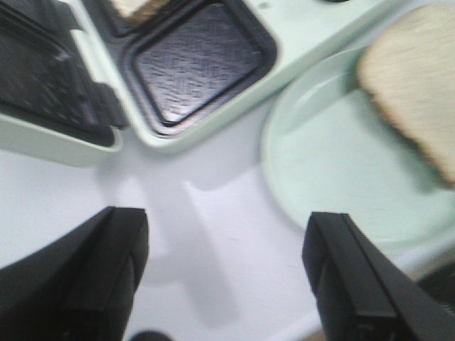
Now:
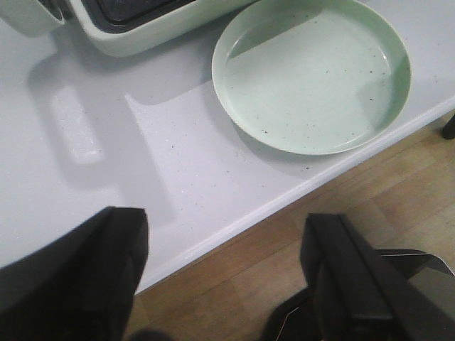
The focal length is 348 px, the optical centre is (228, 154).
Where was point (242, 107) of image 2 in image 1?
[299, 193]
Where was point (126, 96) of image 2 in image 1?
[185, 183]
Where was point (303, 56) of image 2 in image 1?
[363, 128]
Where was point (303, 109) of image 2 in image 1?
[367, 192]
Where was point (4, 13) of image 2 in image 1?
[66, 159]
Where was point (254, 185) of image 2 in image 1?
hidden
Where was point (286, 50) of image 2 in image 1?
[344, 122]
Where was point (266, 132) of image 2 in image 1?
hidden
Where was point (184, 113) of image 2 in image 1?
[241, 199]
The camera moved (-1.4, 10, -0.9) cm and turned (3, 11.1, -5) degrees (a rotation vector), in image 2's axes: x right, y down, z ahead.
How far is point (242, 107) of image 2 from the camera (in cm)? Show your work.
Match in image 1: (299, 193)
Lens distortion: small
With the camera's turn undone = (299, 193) rotated by (-3, -11.1, 5) degrees = (227, 214)
Disparity in y = 214 - 107 = 107 px
Pixels from centre = 214 - 154 = 60 px
Depth = (focal length * move down - pixels from centre * move ahead) / disparity = (348 * 10 - 60 * (-0.9)) / 107 = (3480 - (-54)) / 107 = 3534 / 107 = 33.0 cm
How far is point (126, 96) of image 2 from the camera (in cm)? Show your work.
Match in image 1: (185, 183)
Lens distortion: small
With the camera's turn undone = (185, 183) rotated by (-3, -11.1, 5) degrees = (110, 196)
Disparity in y = 196 - 96 = 100 px
Pixels from centre = 196 - 154 = 42 px
Depth = (focal length * move down - pixels from centre * move ahead) / disparity = (348 * 10 - 42 * (-0.9)) / 100 = (3480 - (-37.8)) / 100 = 3517.8 / 100 = 35.2 cm
